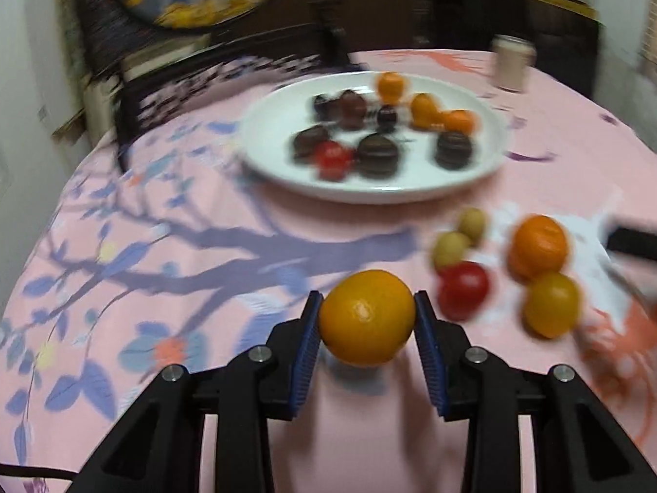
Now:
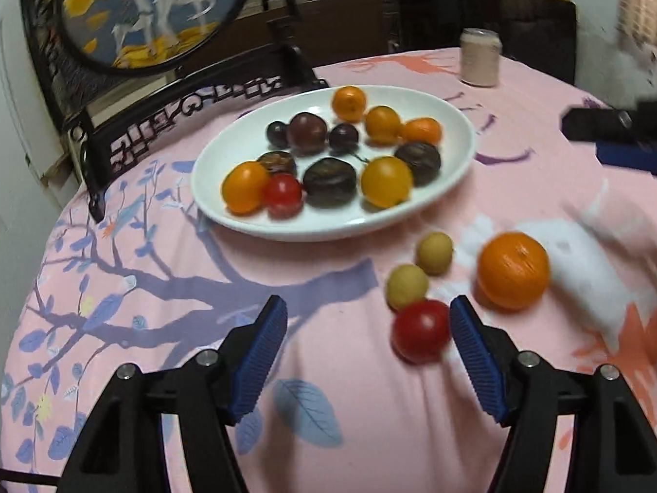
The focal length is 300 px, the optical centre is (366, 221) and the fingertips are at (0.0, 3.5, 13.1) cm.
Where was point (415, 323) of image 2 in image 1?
[459, 281]
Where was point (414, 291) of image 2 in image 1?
[457, 254]
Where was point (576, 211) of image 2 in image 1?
[592, 211]
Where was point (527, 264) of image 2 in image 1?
[554, 244]
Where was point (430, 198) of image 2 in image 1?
[468, 180]
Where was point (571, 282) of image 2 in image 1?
[588, 268]
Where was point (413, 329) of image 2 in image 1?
[458, 287]
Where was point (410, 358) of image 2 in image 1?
[454, 313]
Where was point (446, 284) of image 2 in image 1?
[478, 254]
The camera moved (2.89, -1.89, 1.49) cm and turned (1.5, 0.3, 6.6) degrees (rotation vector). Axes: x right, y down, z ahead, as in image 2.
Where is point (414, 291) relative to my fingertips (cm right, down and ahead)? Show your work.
Match in image 1: (457, 254)
Lens distortion: small
Without the rotation = (457, 254) rotated by (-1.5, -0.3, -6.6) degrees = (459, 251)
Disparity in x = 459 - 414 = 45 px
Pixels from centre = 459 - 366 = 93 px
Depth = (focal length · move right - pixels from centre · move ahead) / disparity = (300 · 2.89 - 93 · 1.49) / 45 = (867 - 138.57) / 45 = 728.43 / 45 = 16.2 cm
Right of the camera ≈ 2.7 cm
Down from the camera ≈ 3.9 cm
Offset = (right, down, depth) - fingertips = (2.7, 3.9, 16.2) - (0.0, 3.5, 13.1) = (2.7, 0.4, 3.1) cm
If I closed now, would that point be between the fingertips? no
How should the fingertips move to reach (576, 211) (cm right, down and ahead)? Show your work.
Match in image 1: (592, 211)
Lens distortion: too large to triangulate
Depth by eye ≈ 20.2 cm
Right of the camera ≈ 17.2 cm
Down from the camera ≈ -0.8 cm
Offset = (right, down, depth) - fingertips = (17.2, -0.8, 20.2) - (0.0, 3.5, 13.1) = (17.2, -4.3, 7.1) cm
If I closed now, would that point be between the fingertips? no
